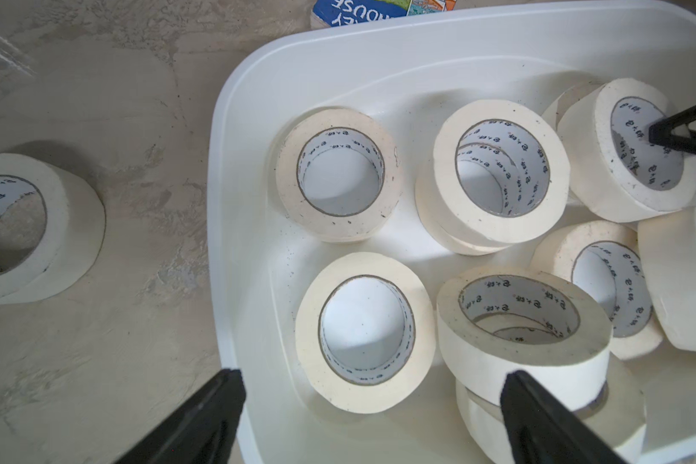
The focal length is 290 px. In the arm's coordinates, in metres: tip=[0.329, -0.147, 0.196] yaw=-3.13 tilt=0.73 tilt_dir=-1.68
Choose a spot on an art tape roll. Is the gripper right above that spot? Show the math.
Art tape roll: at (60, 251)
Spot straight below the gripper: (361, 334)
Error right in the picture ≈ -0.242 m
Error up in the picture ≈ 0.065 m
Picture right, in the arm's axes = (cos(yaw), sin(yaw)) = (cos(-3.13), sin(-3.13)) = (-1.000, -0.012)
Picture up, in the arm's axes = (-sin(yaw), cos(yaw)) = (0.012, -1.000)
Move = error right · picture right + error up · picture up = -0.242 · (-1.000, -0.012) + 0.065 · (0.012, -1.000) = (0.243, -0.062) m
Target = tip + move = (0.329, -0.147) + (0.243, -0.062) = (0.572, -0.209) m
Length of the move = √(0.243² + (-0.062)²) = 0.251 m
Lined up (within 0.02 m)? 0.251 ≥ 0.02, so no
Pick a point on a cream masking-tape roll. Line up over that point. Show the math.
Cream masking-tape roll: at (691, 294)
Spot straight below the gripper: (361, 334)
Error right in the picture ≈ 0.248 m
Error up in the picture ≈ 0.029 m
Picture right, in the arm's axes = (cos(yaw), sin(yaw)) = (cos(-3.13), sin(-3.13)) = (-1.000, -0.012)
Picture up, in the arm's axes = (-sin(yaw), cos(yaw)) = (0.012, -1.000)
Move = error right · picture right + error up · picture up = 0.248 · (-1.000, -0.012) + 0.029 · (0.012, -1.000) = (-0.248, -0.032) m
Target = tip + move = (0.329, -0.147) + (-0.248, -0.032) = (0.081, -0.179) m
Length of the move = √((-0.248)² + (-0.032)²) = 0.250 m
Already lined up (within 0.02 m)? 0.250 ≥ 0.02, so no
